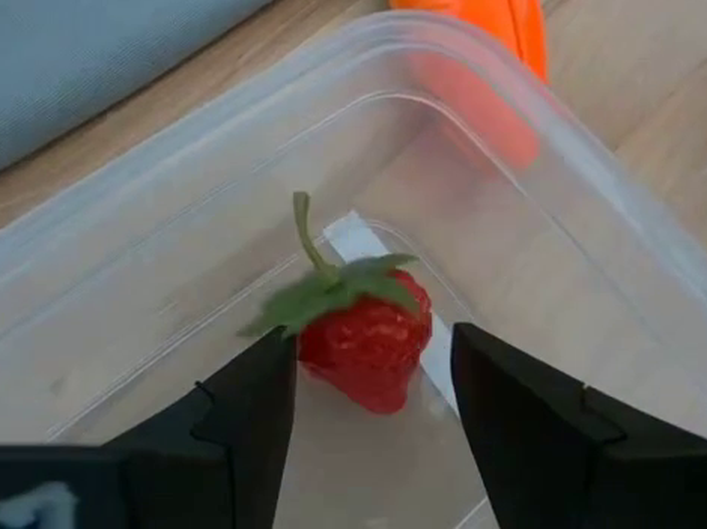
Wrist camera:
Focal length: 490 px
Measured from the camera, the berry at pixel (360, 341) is ten centimetres away.
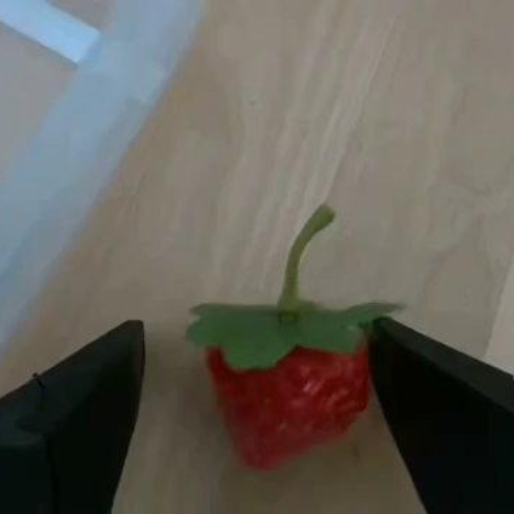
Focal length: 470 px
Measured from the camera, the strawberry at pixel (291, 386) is eight centimetres away.
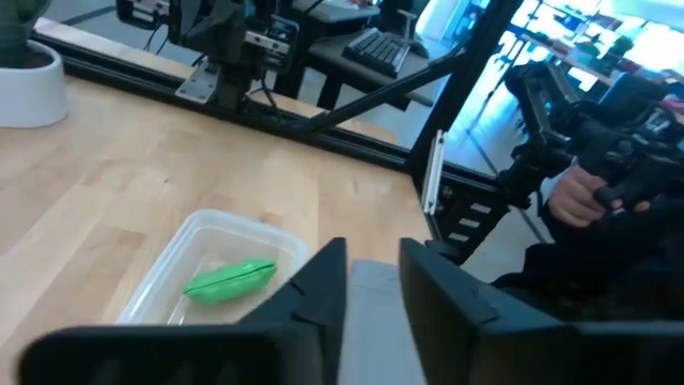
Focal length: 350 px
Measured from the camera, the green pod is thirty-two centimetres away.
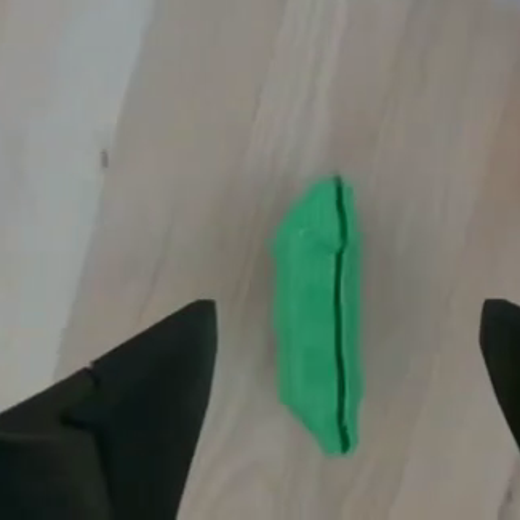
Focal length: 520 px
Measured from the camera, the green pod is eighteen centimetres away.
